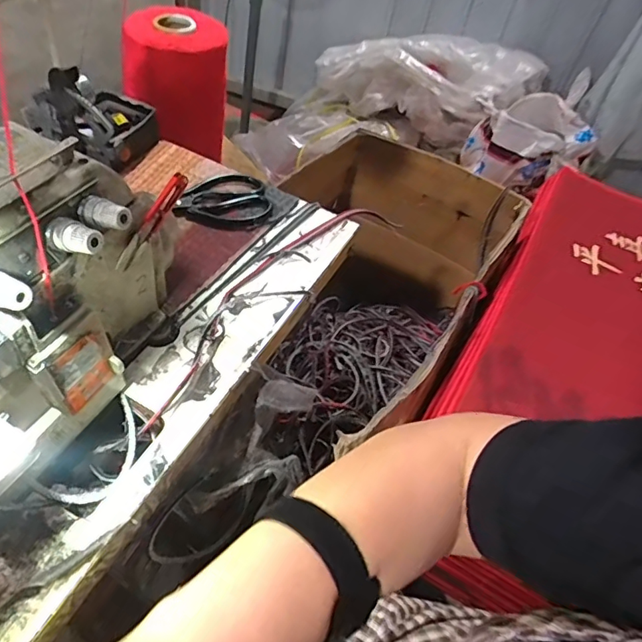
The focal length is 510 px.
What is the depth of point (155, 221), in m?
0.46
